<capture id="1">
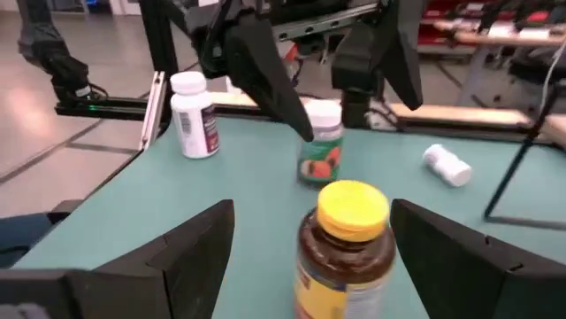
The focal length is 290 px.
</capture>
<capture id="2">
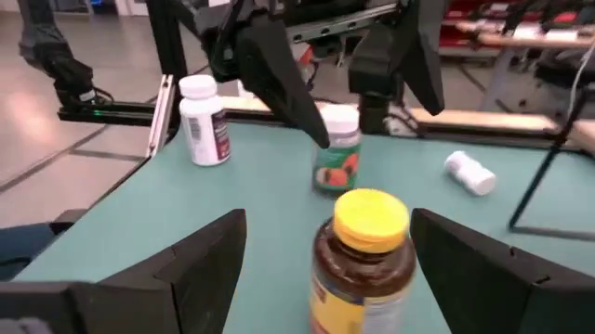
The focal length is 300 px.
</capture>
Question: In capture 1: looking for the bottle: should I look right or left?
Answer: left

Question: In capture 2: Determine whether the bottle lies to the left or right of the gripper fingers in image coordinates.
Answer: left

